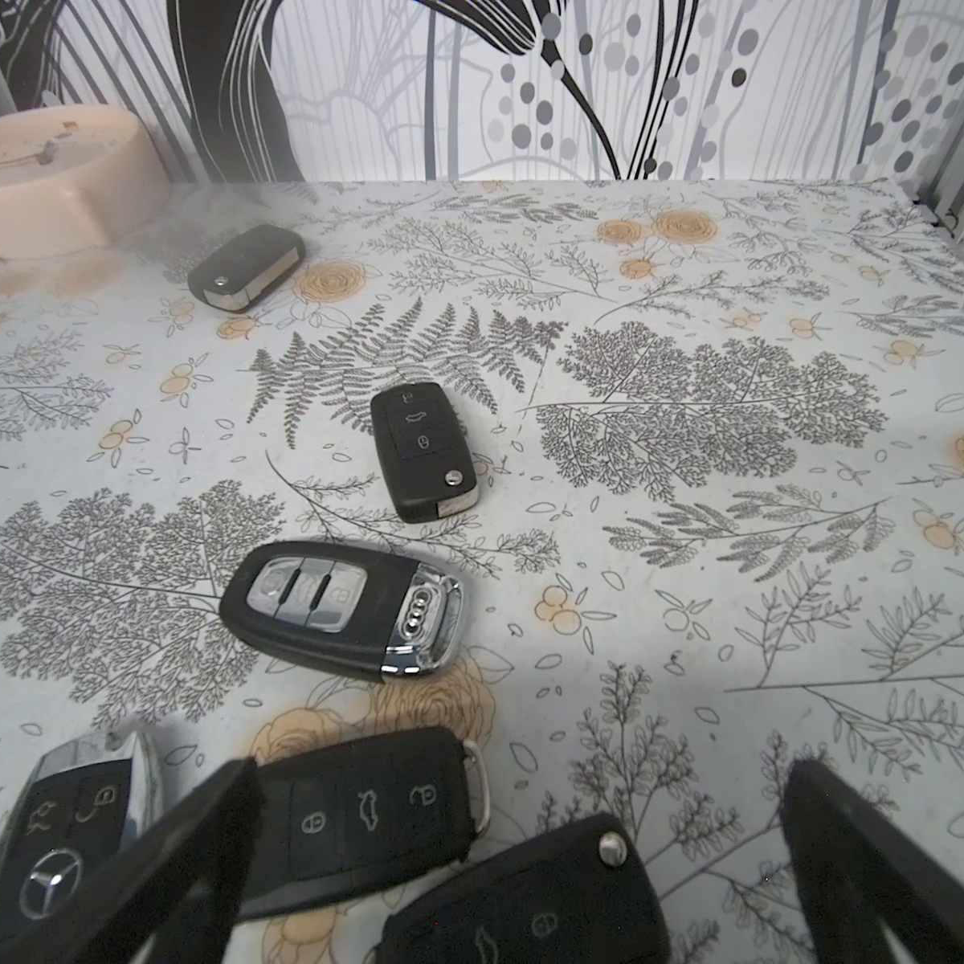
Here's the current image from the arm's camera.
For the fingers to point straight at the pink clock, how much horizontal and vertical travel is needed?
11.0 inches left, then 3.7 inches up
Robot, how far forward along the approach axis is the pink clock from your fingertips?
10.9 inches
